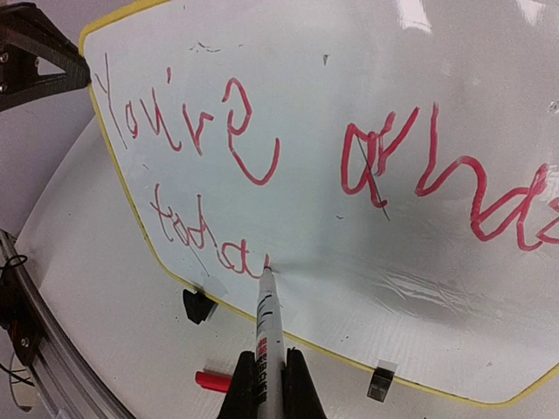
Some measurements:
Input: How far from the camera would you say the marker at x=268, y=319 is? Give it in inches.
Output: 4
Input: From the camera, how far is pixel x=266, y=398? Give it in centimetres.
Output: 7
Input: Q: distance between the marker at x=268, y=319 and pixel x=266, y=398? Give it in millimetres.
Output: 39
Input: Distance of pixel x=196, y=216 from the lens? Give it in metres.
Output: 0.17
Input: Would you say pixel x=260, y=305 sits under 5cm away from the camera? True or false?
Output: false
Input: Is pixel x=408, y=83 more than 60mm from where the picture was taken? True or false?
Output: true
